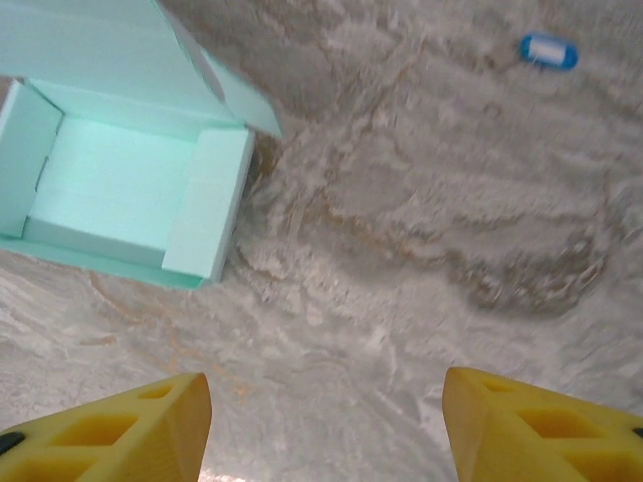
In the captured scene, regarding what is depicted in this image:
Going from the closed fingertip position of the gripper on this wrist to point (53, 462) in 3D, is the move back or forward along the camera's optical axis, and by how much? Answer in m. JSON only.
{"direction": "back", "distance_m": 0.035}

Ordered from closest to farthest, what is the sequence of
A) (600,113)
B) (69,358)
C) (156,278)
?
(156,278)
(69,358)
(600,113)

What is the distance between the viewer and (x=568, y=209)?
290 mm

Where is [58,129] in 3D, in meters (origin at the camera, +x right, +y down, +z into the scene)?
(-0.197, -0.084, 0.290)

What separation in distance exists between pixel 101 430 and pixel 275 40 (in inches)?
12.02

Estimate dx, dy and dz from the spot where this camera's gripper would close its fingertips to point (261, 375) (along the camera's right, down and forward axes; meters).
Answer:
(-0.043, 0.055, 0.173)

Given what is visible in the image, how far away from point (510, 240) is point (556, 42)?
0.548 ft

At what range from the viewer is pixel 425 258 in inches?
11.10

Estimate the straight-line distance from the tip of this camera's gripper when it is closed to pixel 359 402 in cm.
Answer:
18.8

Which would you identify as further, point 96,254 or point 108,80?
point 96,254

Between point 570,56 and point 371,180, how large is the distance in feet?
0.62

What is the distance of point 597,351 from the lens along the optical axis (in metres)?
0.27

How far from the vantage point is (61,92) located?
0.26 metres

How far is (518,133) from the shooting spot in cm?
29.9

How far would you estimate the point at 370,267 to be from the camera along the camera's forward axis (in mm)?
280

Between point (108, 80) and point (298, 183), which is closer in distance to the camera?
point (108, 80)

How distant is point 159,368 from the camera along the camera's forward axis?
0.871 feet

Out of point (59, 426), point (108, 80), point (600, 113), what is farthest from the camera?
point (600, 113)

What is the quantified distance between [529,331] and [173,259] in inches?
9.70

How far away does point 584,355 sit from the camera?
0.27 m

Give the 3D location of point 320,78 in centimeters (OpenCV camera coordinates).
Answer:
(-0.1, -12.6, 30.3)

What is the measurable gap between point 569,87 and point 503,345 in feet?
0.68

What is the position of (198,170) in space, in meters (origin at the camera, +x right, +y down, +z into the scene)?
(-0.081, -0.046, 0.254)

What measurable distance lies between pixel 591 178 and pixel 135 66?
31.5cm

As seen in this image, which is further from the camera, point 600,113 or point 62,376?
point 600,113

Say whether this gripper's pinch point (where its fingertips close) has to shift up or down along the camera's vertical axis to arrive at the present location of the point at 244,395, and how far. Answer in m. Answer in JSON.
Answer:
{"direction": "down", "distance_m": 0.068}

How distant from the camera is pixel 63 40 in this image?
0.593 feet
